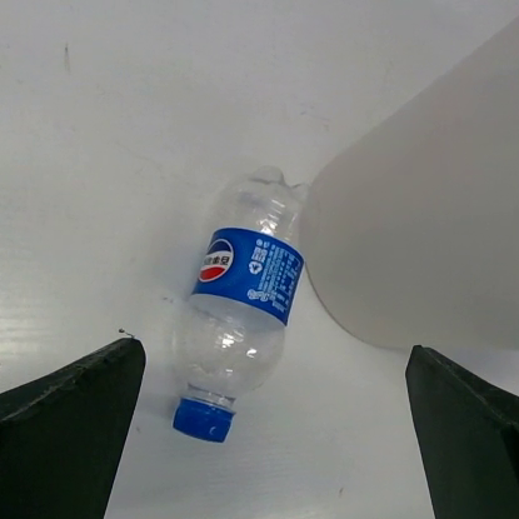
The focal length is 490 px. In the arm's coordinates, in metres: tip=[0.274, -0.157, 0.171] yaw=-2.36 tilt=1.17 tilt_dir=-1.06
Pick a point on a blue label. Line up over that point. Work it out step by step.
Blue label: pixel (249, 267)
Going straight down, the gripper lands at: (137, 375)
Gap right in the image ≈ 0.040 m
Gap up in the image ≈ 0.056 m
Image right, in the arm's axes = (cos(yaw), sin(yaw)) = (cos(-2.36), sin(-2.36)) = (-0.710, -0.704)
Image up, in the arm's axes = (-sin(yaw), cos(yaw)) = (0.704, -0.710)
Move = gap right × image right + gap up × image up = 0.040 × (-0.710, -0.704) + 0.056 × (0.704, -0.710) = (0.011, -0.068) m
New position = tip + move = (0.274, -0.157) + (0.011, -0.068) = (0.285, -0.225) m
Distance to move = √(0.011² + (-0.068)²) = 0.069 m
Lined up before moving (within 0.02 m)? 0.069 ≥ 0.02, so no
